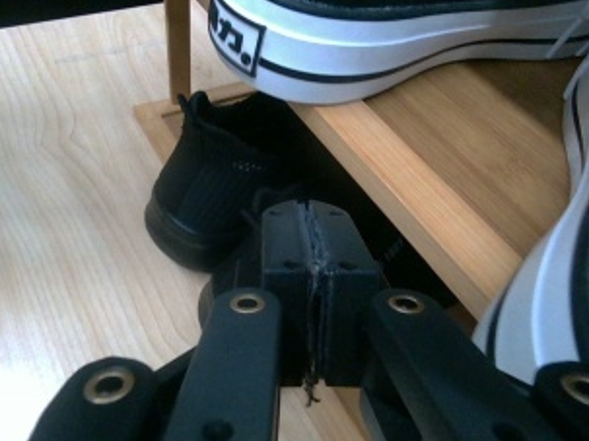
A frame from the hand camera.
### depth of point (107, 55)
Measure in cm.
44.7 cm

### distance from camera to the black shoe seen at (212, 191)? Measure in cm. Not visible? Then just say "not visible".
25.2 cm

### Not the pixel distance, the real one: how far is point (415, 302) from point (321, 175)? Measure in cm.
17.5 cm

